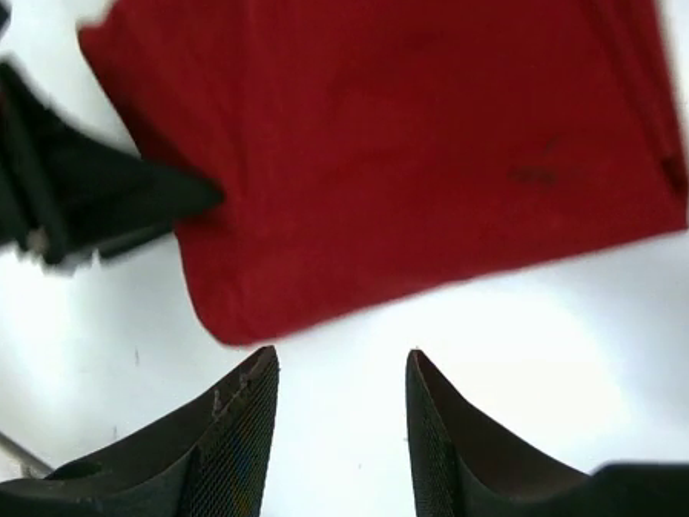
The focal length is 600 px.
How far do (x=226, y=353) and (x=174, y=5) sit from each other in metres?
0.212

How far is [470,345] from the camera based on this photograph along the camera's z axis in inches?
11.48

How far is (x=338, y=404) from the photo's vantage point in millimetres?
348

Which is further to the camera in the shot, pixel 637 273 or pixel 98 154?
pixel 98 154

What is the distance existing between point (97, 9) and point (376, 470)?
336 mm

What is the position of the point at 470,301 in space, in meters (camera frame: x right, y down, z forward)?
(0.060, 0.021, 0.287)

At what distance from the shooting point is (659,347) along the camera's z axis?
242mm

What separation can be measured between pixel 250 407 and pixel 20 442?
0.590 metres

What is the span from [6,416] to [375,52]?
0.541 metres

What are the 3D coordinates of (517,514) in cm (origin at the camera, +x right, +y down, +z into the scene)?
(1.3, 1.9, 4.3)

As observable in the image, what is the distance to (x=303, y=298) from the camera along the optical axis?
1.091ft

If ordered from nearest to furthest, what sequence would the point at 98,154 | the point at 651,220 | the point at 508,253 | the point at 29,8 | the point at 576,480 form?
the point at 576,480, the point at 651,220, the point at 508,253, the point at 98,154, the point at 29,8

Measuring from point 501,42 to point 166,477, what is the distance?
8.82 inches

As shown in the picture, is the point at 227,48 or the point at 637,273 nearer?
the point at 637,273

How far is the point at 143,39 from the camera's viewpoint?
0.366 meters

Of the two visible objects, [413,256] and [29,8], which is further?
[29,8]

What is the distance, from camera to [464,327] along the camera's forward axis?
0.955 ft

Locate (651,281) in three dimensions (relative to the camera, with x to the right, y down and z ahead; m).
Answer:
(0.125, 0.009, 0.239)

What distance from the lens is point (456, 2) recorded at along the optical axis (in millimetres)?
251

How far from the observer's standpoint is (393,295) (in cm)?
30.6

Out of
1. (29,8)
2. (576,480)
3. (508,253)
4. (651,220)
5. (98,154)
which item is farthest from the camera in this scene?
(29,8)

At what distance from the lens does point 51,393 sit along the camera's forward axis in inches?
21.23

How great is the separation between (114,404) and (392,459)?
0.260 meters
